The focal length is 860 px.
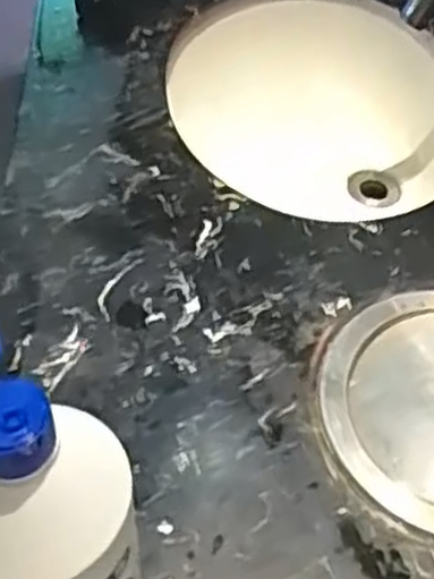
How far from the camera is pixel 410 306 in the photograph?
66.9cm

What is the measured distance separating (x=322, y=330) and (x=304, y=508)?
142 millimetres

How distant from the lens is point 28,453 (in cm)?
29.8

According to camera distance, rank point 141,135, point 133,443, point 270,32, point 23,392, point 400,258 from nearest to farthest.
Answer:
point 23,392 < point 133,443 < point 400,258 < point 141,135 < point 270,32

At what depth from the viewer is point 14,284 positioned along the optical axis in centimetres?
67.2

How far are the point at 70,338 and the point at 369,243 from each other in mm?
251

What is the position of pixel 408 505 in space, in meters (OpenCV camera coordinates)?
(0.125, 0.140, 0.567)

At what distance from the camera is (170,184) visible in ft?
2.446

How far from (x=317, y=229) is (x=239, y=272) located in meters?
0.088

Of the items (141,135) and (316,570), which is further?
(141,135)

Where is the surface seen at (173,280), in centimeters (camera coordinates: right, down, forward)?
(-3.3, -0.8, 68.2)

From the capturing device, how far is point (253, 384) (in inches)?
24.51

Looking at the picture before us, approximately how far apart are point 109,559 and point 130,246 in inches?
15.29

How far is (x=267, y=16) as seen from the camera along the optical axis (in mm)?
964

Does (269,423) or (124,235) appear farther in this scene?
(124,235)

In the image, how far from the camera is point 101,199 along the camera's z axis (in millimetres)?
738

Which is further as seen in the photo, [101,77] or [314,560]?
[101,77]

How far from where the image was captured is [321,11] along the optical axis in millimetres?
971

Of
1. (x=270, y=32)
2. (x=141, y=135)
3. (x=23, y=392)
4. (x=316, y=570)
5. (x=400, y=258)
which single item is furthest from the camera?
(x=270, y=32)

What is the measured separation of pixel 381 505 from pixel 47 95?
1.598 feet

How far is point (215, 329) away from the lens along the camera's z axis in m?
0.653

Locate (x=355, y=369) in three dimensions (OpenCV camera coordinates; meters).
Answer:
(0.100, 0.058, 0.629)

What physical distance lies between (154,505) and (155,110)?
38.2cm
